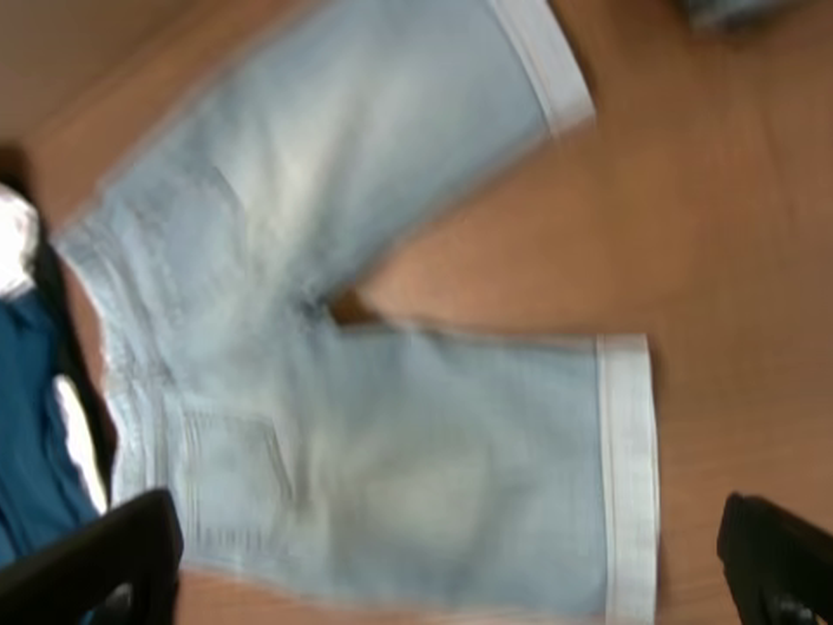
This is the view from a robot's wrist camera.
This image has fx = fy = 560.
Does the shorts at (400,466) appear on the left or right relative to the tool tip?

left

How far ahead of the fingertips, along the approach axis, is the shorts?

300 mm

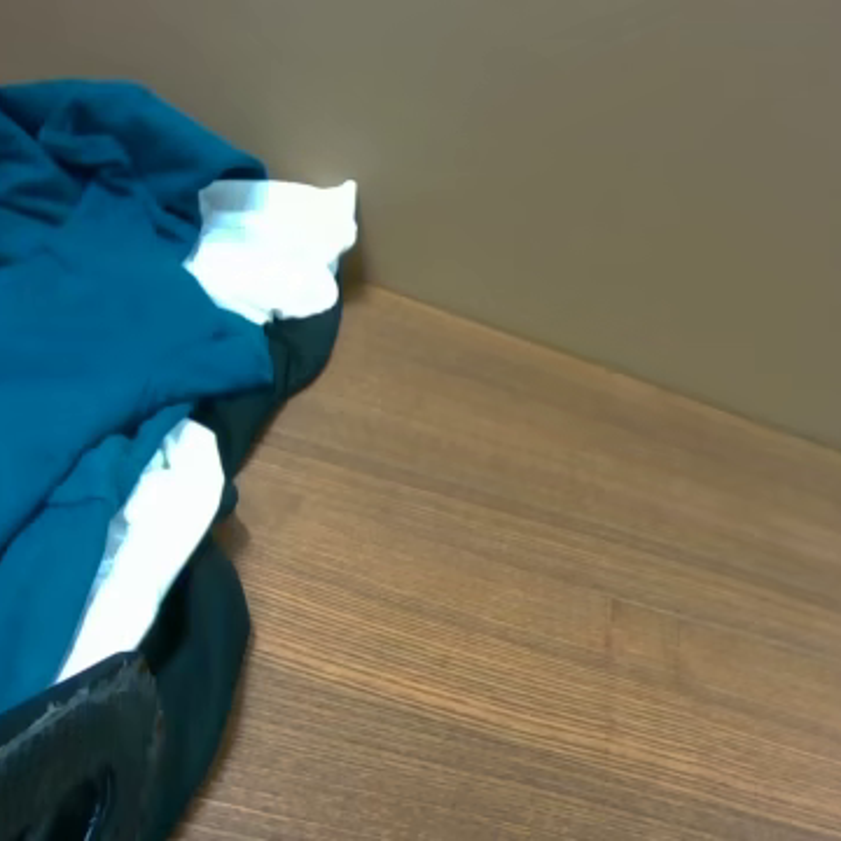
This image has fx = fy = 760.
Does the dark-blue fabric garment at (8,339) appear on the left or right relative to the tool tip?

left

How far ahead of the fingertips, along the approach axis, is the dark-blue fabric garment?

245 mm

